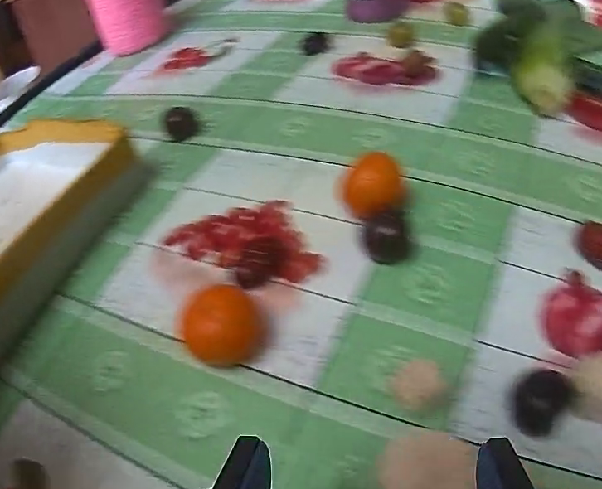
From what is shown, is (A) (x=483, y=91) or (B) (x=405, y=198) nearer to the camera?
(B) (x=405, y=198)

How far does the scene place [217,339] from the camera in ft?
0.664

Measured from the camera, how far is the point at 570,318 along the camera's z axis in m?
0.205

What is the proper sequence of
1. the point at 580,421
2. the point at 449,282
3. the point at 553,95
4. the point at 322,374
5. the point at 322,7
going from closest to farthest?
the point at 580,421 < the point at 322,374 < the point at 449,282 < the point at 553,95 < the point at 322,7

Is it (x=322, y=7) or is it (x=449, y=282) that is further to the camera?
(x=322, y=7)

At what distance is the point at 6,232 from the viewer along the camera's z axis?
325 millimetres

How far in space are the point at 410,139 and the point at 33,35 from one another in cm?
173.2

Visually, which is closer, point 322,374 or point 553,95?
point 322,374

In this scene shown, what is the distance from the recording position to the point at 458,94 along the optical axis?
0.353 meters

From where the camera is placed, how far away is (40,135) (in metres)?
0.353

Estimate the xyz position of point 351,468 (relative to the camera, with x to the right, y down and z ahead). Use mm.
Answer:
(18, 83, 176)

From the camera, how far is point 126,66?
499 millimetres

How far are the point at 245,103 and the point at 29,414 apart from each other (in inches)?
10.50

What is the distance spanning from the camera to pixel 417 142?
31.3 cm

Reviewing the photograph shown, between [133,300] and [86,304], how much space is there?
0.030 metres

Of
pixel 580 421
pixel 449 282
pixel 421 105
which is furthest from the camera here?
pixel 421 105

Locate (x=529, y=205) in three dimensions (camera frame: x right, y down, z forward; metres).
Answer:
(0.124, -0.024, 0.260)

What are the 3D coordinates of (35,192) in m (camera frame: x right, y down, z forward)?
(-0.203, -0.045, 0.351)

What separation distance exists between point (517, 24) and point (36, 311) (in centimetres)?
36.5

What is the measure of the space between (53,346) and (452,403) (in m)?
0.199

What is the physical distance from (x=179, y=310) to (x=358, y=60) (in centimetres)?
27.4

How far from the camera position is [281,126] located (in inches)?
13.71

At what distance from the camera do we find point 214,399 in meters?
0.206
